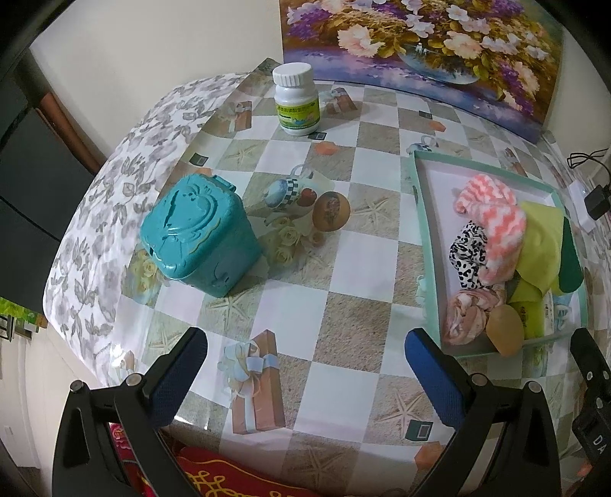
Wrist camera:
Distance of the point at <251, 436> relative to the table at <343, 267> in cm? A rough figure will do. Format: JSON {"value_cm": 19}
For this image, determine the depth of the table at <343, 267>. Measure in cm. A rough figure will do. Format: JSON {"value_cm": 23}
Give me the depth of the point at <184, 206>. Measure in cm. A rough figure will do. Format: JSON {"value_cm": 16}
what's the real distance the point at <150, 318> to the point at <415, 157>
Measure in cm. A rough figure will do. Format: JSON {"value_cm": 37}
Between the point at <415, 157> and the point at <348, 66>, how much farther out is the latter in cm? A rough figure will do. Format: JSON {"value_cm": 9}
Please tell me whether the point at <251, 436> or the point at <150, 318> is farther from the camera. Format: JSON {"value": "point at <150, 318>"}
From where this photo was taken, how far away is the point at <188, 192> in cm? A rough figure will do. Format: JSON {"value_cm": 17}
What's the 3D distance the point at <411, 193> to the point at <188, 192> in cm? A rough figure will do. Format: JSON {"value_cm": 24}
